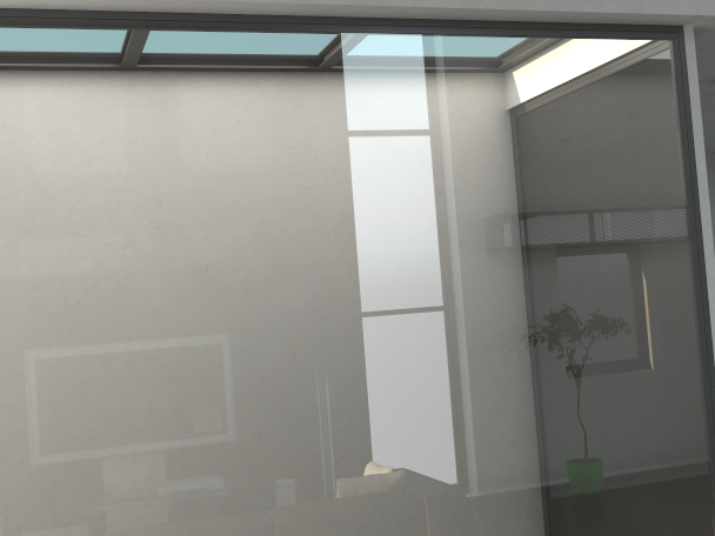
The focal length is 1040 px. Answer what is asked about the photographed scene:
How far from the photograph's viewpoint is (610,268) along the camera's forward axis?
421 centimetres

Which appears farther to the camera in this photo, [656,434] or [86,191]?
[656,434]

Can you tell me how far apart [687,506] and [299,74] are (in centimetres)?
235

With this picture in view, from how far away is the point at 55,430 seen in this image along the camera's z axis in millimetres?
3560

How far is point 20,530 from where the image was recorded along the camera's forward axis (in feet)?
11.5

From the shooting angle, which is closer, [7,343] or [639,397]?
[7,343]

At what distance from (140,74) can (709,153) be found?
20.8ft

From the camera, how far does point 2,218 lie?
3.55 m

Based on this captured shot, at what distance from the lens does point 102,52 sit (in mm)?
3677

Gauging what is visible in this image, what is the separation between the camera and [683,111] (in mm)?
4348

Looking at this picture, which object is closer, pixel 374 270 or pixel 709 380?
pixel 374 270

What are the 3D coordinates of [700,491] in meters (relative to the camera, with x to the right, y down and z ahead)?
(1.42, 0.93, 4.26)

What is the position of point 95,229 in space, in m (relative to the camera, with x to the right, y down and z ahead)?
(-0.89, -0.13, 3.64)

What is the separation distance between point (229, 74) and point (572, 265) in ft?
5.04

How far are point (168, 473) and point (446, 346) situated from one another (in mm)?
1116

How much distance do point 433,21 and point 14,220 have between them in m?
1.71

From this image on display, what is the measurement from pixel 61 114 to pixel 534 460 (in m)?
2.17

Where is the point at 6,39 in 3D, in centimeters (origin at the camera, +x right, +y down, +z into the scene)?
(-118, -77, 359)

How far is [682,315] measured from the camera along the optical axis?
4293mm

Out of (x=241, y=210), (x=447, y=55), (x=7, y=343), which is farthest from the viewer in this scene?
(x=447, y=55)

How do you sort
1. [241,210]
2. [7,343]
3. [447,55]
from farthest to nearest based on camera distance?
[447,55] → [241,210] → [7,343]

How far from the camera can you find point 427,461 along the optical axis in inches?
155

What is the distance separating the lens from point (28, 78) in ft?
11.8
